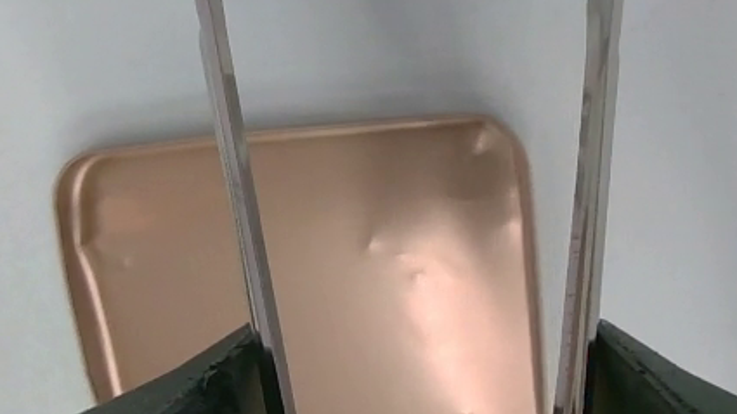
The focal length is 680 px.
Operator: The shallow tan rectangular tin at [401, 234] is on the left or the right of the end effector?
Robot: left
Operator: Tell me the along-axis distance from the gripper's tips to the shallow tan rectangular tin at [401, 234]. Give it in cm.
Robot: 8.9
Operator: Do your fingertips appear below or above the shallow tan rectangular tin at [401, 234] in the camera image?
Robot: below
